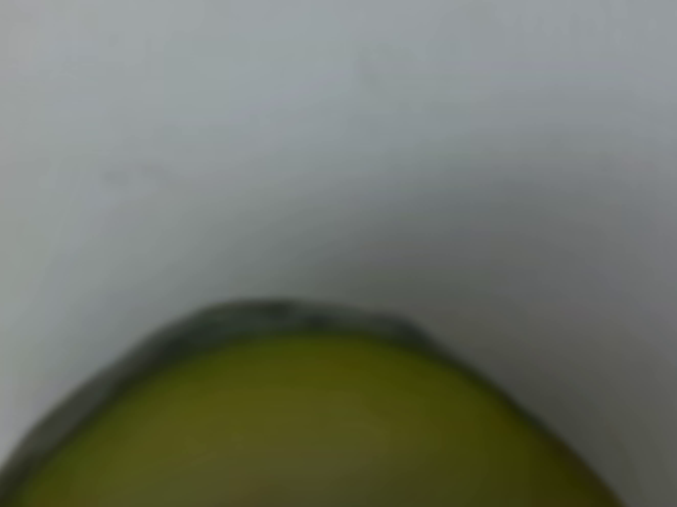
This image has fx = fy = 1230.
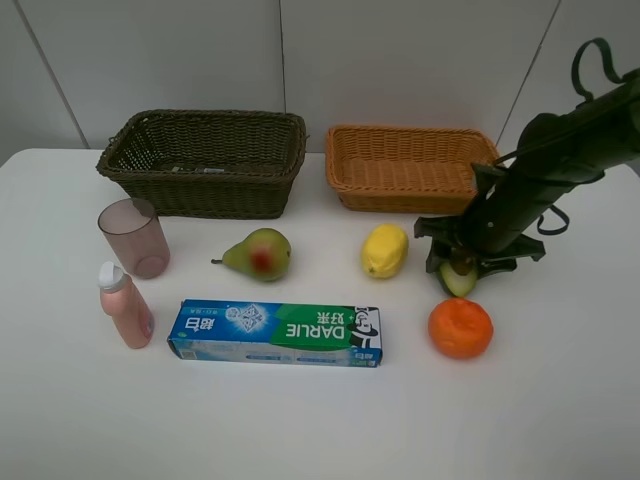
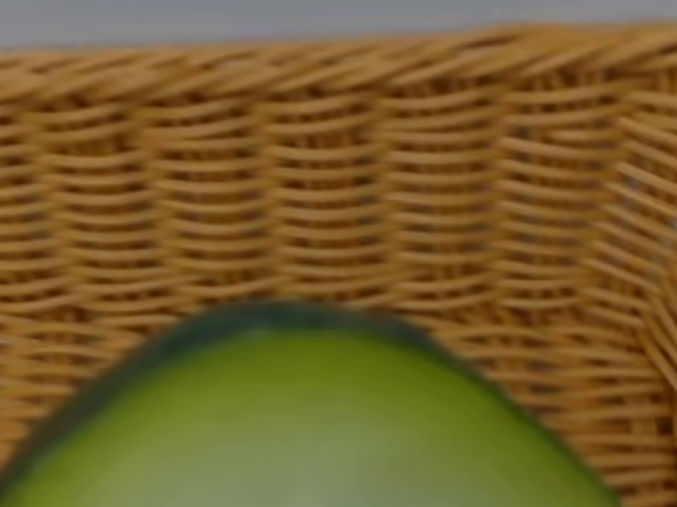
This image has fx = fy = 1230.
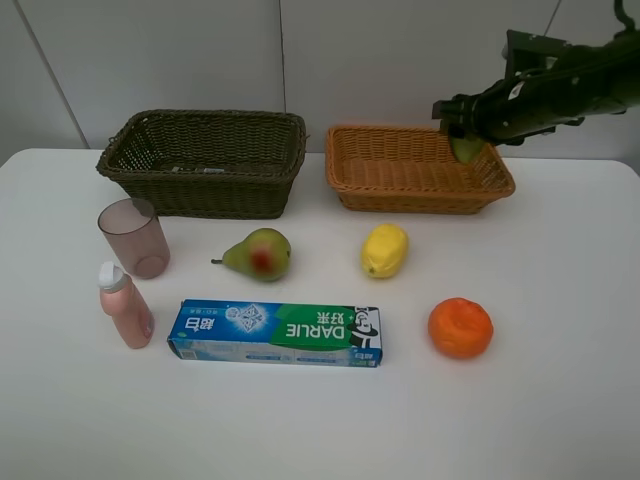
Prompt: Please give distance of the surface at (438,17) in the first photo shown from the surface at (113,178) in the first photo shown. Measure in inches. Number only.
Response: 1.4

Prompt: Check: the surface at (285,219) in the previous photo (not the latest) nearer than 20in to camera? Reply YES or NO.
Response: YES

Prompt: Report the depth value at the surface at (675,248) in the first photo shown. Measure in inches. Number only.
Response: 4.9

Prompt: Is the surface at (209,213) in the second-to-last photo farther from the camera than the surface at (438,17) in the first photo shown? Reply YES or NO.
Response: YES

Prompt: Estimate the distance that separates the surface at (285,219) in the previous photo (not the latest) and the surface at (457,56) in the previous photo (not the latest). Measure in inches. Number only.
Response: 2.0

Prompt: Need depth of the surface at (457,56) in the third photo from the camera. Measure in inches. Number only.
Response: 9.4

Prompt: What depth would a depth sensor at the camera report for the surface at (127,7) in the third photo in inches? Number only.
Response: 9.9

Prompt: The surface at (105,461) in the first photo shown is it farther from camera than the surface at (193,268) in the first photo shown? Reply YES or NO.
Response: NO

